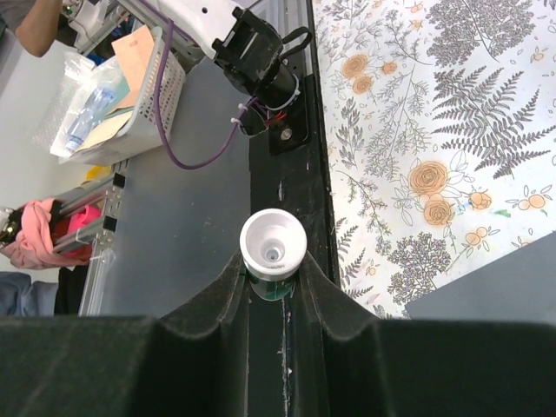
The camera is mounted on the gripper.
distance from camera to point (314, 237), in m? around 0.421 metres
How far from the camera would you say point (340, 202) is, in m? around 0.417 metres
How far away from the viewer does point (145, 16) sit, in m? around 0.695 metres
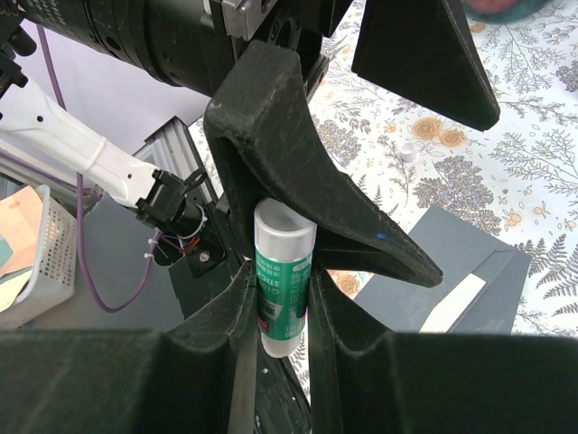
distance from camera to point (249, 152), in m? around 0.067 metres
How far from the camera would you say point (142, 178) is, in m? around 0.494 metres
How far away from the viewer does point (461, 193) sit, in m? around 0.451 metres
